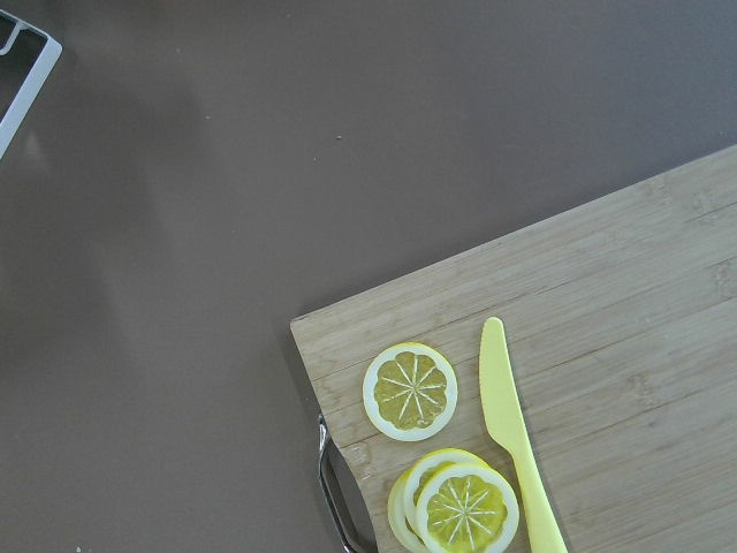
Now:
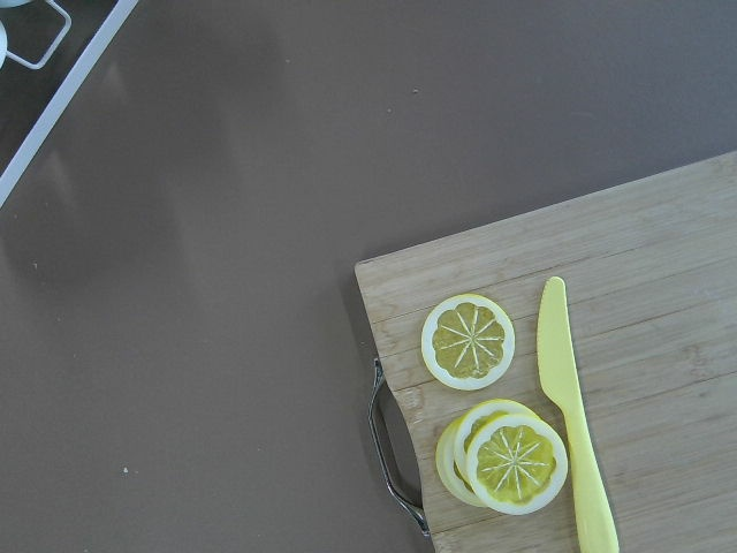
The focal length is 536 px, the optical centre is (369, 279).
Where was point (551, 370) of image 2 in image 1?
[496, 413]
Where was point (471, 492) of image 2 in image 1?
[424, 546]
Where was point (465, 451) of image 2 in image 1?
[415, 505]
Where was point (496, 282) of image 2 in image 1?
[434, 328]
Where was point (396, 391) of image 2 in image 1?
[343, 447]
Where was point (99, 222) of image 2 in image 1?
[31, 299]
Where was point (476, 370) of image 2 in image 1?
[420, 420]
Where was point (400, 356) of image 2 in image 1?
[343, 412]
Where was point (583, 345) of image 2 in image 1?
[527, 383]
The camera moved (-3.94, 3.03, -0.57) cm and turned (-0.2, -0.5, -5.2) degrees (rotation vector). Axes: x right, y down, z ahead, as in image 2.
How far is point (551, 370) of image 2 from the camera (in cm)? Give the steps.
Match in image 1: (496, 413)
Lens distortion: small
Without the rotation = (496, 413) rotated by (0.2, 0.5, 5.2) degrees = (488, 422)
Disparity in x = 488 - 551 = -63 px
Pixels from centre = 488 - 369 = 119 px
Depth = (focal length × move right - pixels from centre × move ahead) / disparity = (536 × (-3.94) - 119 × (-0.57)) / (-63) = (-2111.84 - (-67.83)) / (-63) = -2044.01 / (-63) = 32.4 cm
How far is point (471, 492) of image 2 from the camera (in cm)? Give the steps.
Match in image 1: (424, 546)
Lens distortion: small
Without the rotation = (424, 546) rotated by (0.2, 0.5, 5.2) degrees = (404, 548)
Disparity in x = 404 - 471 = -67 px
Pixels from centre = 404 - 369 = 35 px
Depth = (focal length × move right - pixels from centre × move ahead) / disparity = (536 × (-3.94) - 35 × (-0.57)) / (-67) = (-2111.84 - (-19.95)) / (-67) = -2091.89 / (-67) = 31.2 cm
